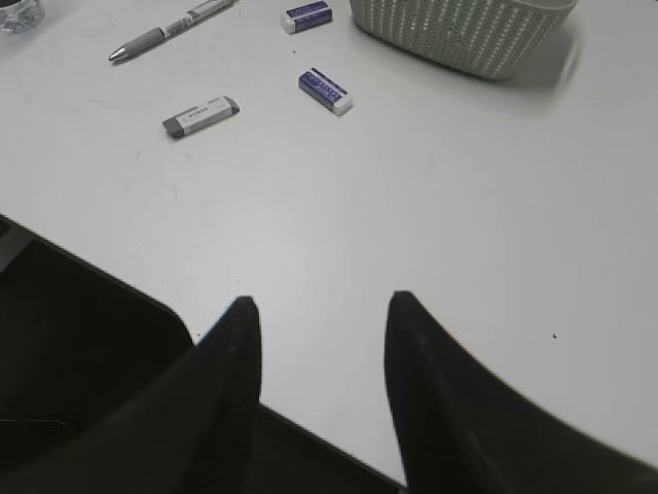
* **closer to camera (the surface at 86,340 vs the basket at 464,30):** the basket at 464,30
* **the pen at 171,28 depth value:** 0.47 metres
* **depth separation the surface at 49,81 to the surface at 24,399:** 0.60 metres
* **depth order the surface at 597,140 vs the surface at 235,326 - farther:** the surface at 597,140
